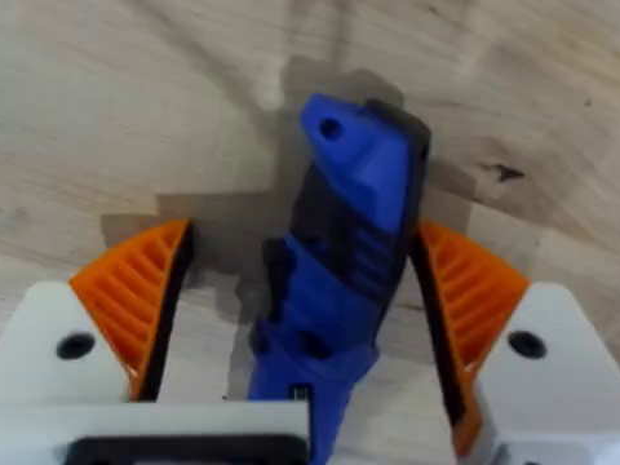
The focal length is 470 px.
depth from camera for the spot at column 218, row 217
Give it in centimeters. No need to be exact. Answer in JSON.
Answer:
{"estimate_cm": 17}
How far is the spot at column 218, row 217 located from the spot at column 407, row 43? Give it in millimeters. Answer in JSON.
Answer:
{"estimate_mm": 87}
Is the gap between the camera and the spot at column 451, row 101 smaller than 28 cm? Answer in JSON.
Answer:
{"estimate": true}
